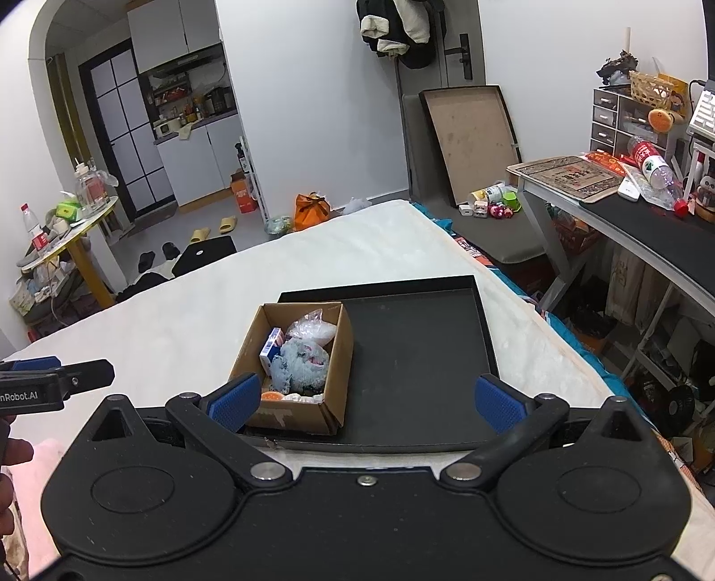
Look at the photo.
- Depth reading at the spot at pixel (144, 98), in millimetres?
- 2048 millimeters.
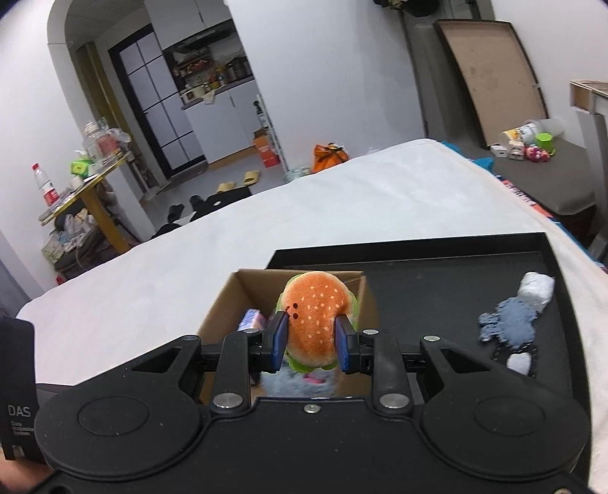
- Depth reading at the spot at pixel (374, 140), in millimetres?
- 1441 millimeters.
